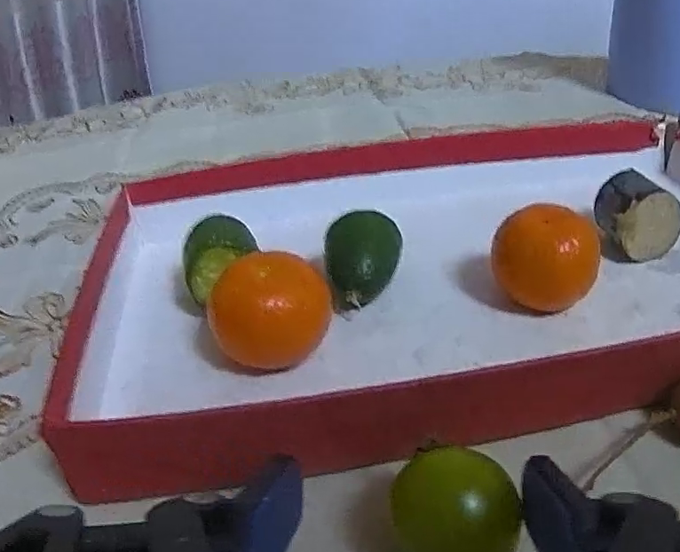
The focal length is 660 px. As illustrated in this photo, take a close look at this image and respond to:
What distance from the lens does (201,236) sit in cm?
26.9

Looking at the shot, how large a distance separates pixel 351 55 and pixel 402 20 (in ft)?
0.386

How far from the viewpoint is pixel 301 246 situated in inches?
12.41

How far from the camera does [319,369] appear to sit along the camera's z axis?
9.27 inches

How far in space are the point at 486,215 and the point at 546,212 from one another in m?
0.082

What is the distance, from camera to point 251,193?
33.8cm

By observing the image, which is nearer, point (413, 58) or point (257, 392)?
point (257, 392)

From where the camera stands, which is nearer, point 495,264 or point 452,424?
point 452,424

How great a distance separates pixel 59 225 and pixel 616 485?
0.336m

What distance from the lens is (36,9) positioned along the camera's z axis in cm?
107.2

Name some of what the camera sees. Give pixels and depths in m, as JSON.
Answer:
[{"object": "red tray", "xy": [432, 421], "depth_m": 0.183}, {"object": "round green fruit", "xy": [454, 518], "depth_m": 0.134}]

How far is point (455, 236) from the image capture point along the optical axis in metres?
0.311

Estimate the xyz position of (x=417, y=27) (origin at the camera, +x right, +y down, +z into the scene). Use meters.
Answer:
(0.131, -0.450, 1.129)

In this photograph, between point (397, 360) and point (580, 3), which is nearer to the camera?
point (397, 360)

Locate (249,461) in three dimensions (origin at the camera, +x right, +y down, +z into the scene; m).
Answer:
(-0.027, 0.052, 0.182)

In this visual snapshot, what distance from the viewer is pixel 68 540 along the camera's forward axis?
3.27 inches

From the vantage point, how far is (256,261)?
23.2 cm

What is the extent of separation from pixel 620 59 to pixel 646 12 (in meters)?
0.052
